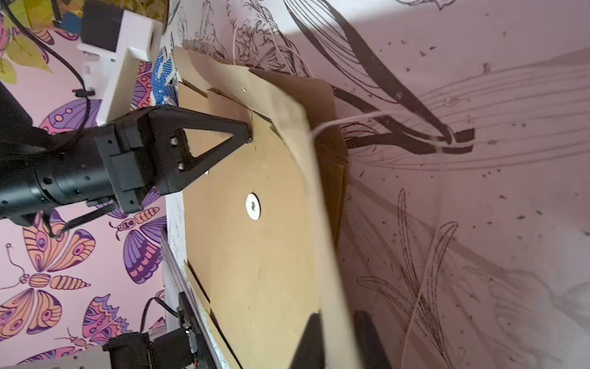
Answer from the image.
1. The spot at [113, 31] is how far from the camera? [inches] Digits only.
9.5
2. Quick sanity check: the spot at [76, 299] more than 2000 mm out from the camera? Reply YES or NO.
NO
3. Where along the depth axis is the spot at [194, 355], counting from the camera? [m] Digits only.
0.600
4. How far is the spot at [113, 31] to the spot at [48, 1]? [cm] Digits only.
28.0
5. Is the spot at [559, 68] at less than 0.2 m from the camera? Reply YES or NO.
YES
